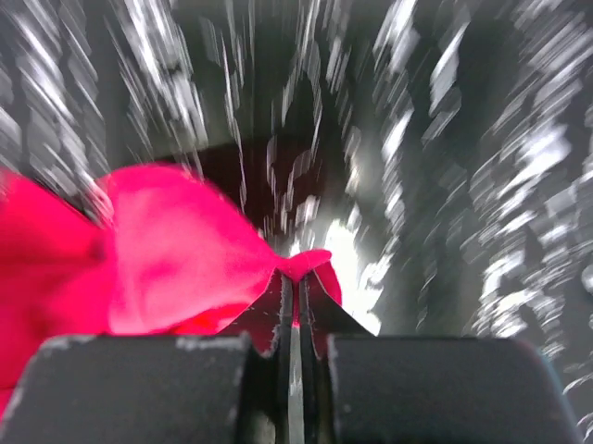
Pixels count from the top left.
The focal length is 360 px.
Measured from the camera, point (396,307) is 0.369 meters away.
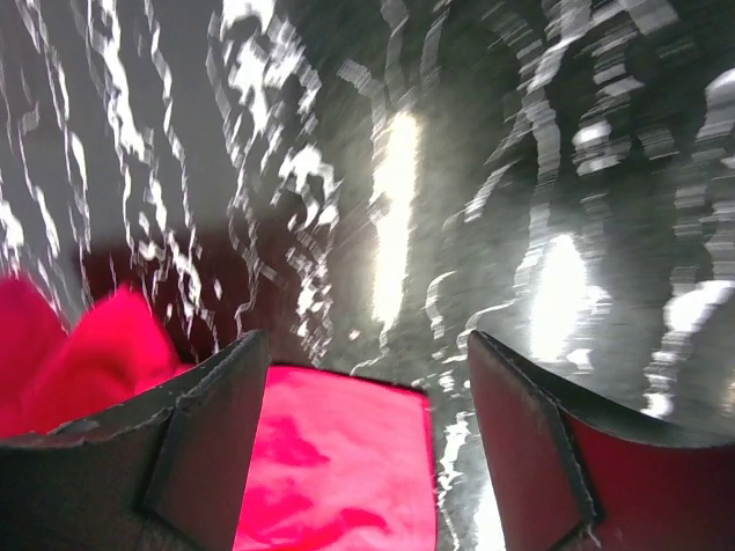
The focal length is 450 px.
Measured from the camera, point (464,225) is 0.217 meters away.
